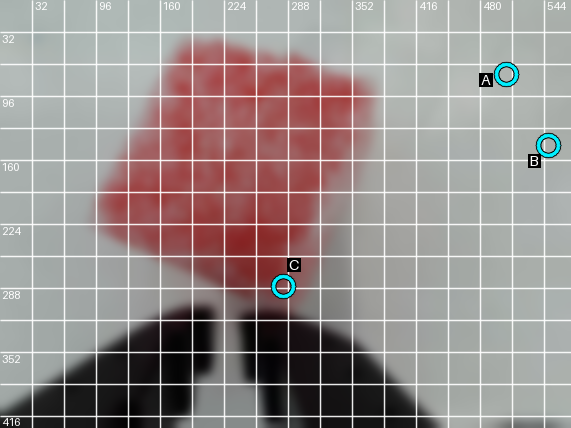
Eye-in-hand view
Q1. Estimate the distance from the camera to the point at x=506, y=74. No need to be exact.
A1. 16 centimetres

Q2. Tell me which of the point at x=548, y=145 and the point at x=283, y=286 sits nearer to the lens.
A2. The point at x=283, y=286

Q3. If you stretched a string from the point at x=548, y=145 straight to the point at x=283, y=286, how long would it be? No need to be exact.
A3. 9 centimetres

